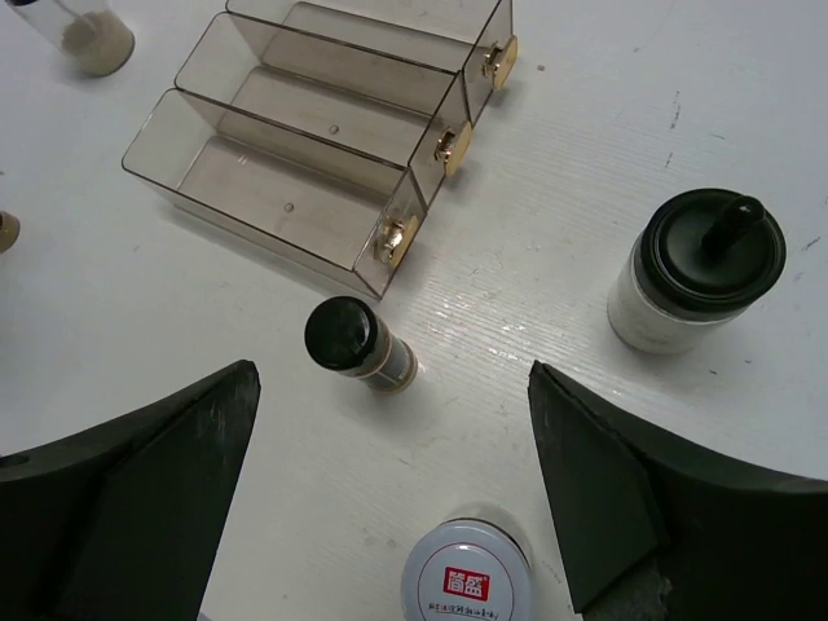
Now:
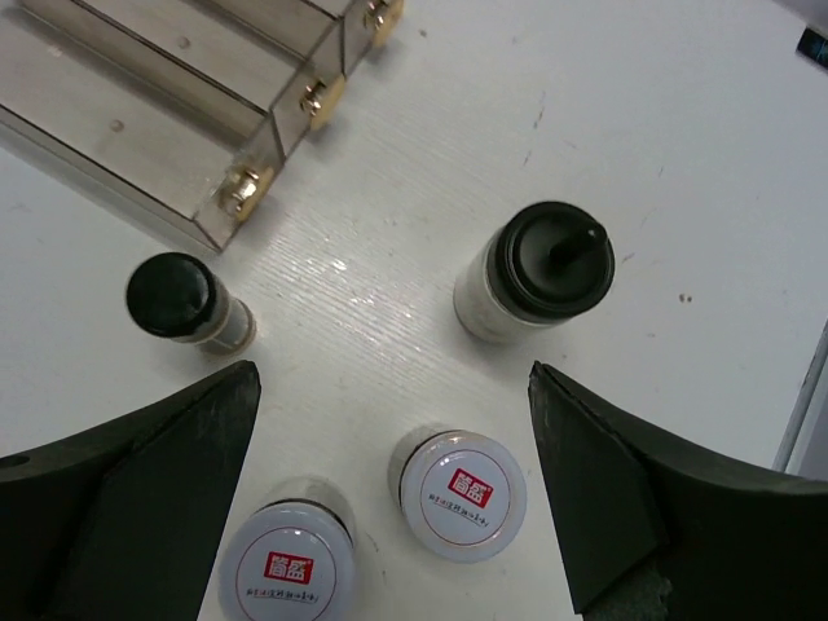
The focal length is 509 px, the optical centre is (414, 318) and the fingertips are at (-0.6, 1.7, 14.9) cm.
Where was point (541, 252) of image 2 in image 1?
[692, 242]
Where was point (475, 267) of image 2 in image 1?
[624, 275]
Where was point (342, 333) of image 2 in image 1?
[497, 361]
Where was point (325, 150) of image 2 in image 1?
[462, 194]
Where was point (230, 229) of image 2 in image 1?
[386, 277]
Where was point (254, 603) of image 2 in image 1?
[435, 617]
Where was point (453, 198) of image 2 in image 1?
[594, 215]
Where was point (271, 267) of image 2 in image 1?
[424, 306]
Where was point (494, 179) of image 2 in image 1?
[635, 187]
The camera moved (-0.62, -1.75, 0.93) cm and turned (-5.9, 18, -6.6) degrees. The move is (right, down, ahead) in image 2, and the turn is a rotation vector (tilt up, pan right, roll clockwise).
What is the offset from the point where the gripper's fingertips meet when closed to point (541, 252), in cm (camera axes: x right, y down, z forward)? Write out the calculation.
Same point in image 1: (692, 242)
Lens distortion: small
Corrected for the turn = (692, 242) rotated by (5.9, -18, 6.6) degrees = (521, 220)
Parallax in y = 220 − 252 = -32 px
Pixels from centre = 220 − 318 = -98 px
Depth = (focal length × move down − pixels from centre × move ahead) / parallax = (509 × (-1.75) − (-98) × 0.93) / (-32) = (-890.75 − (-91.14)) / (-32) = -799.61 / (-32) = 25.0 cm
Right of the camera = (x − centre x) × depth / focal length = (541 − 414) × 25.0 / 509 = 6.2 cm
Down from the camera = (y − centre y) × depth / focal length = (252 − 318) × 25.0 / 509 = -3.2 cm
From the fingertips = (right, down, depth) − fingertips = (6.2, -3.2, 25.0) − (-0.6, 1.7, 14.9) = (6.8, -4.9, 10.1) cm
Between the fingers? no
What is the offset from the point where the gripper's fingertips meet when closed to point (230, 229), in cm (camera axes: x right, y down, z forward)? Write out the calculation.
Same point in image 1: (386, 277)
Lens distortion: small
Corrected for the turn = (386, 277) rotated by (5.9, -18, 6.6) degrees = (224, 206)
Parallax in y = 206 − 229 = -23 px
Pixels from centre = 206 − 318 = -112 px
Depth = (focal length × move down − pixels from centre × move ahead) / parallax = (509 × (-1.75) − (-112) × 0.93) / (-23) = (-890.75 − (-104.16)) / (-23) = -786.59 / (-23) = 34.2 cm
Right of the camera = (x − centre x) × depth / focal length = (230 − 414) × 34.2 / 509 = -12.4 cm
Down from the camera = (y − centre y) × depth / focal length = (229 − 318) × 34.2 / 509 = -6.0 cm
From the fingertips = (right, down, depth) − fingertips = (-12.4, -6.0, 34.2) − (-0.6, 1.7, 14.9) = (-11.8, -7.7, 19.3) cm
Between the fingers? no
